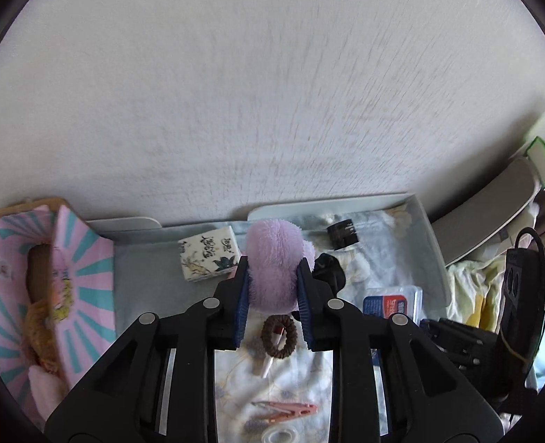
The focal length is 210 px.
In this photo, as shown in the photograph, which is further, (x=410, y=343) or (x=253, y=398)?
(x=253, y=398)

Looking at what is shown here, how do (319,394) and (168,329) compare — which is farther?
(319,394)

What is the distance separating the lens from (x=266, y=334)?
0.690 feet

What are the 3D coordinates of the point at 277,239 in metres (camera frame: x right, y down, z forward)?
(0.003, 0.010, 0.120)

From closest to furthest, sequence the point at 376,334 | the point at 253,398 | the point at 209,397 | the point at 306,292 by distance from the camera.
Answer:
the point at 209,397
the point at 376,334
the point at 306,292
the point at 253,398

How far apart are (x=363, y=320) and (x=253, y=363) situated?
0.652ft

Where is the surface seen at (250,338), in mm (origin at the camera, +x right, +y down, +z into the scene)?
(-25, 136, 222)

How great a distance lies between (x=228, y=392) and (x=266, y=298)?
181 millimetres

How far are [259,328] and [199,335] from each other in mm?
185

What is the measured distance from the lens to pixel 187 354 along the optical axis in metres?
0.054

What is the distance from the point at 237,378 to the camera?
19.8cm

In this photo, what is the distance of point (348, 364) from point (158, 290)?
242mm

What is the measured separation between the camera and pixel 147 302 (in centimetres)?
21.4

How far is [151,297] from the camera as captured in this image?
219 millimetres

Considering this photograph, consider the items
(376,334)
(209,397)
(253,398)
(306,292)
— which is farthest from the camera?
(253,398)

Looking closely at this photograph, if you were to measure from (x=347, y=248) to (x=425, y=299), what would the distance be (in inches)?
6.95

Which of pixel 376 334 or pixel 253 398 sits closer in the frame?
pixel 376 334

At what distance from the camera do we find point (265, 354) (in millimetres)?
217

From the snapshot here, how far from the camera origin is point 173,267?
0.242 meters

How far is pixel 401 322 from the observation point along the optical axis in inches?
2.57

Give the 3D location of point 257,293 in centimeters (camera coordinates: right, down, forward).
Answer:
(-0.8, 3.9, 11.1)

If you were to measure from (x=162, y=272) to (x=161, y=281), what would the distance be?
0.45 inches

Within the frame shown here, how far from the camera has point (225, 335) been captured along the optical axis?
68 mm
